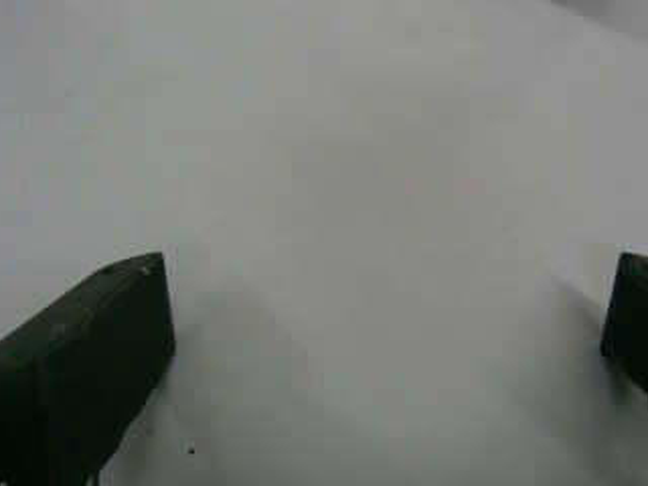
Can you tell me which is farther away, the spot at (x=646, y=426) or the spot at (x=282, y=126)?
spot at (x=282, y=126)
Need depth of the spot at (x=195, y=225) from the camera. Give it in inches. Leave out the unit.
4.4
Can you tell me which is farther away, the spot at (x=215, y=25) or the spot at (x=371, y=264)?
spot at (x=215, y=25)
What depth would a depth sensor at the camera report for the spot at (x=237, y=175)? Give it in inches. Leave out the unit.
4.6
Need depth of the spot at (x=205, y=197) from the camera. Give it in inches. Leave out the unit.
4.5
